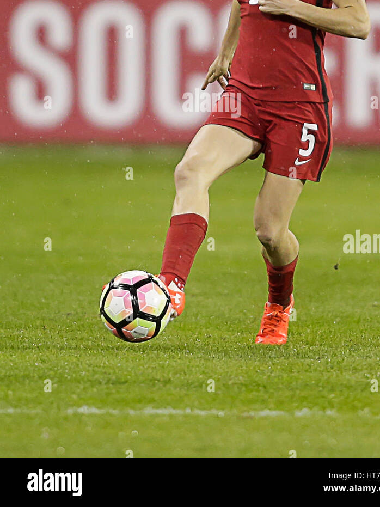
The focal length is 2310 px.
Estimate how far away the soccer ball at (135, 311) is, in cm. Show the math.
Edges: (135, 270), (135, 343)
Actual span ≈ 26.2 cm
Apparent span = 343 − 270 = 73 px
Depth = focal length × actual span / apparent span = 2310 × 26.2 / 73 = 829.1 cm
